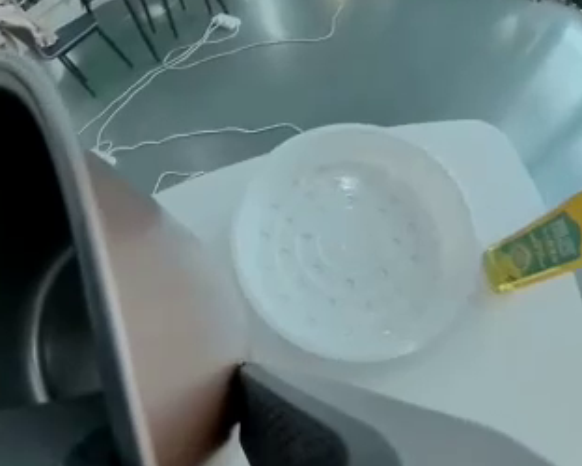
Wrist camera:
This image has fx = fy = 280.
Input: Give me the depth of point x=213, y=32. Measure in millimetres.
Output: 1628 mm
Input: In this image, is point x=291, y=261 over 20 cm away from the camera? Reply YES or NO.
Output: YES
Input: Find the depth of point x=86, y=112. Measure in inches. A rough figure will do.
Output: 58 in
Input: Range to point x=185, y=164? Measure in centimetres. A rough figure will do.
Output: 123 cm
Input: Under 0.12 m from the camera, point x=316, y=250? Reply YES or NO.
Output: NO
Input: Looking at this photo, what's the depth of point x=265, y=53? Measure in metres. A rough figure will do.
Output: 1.49 m
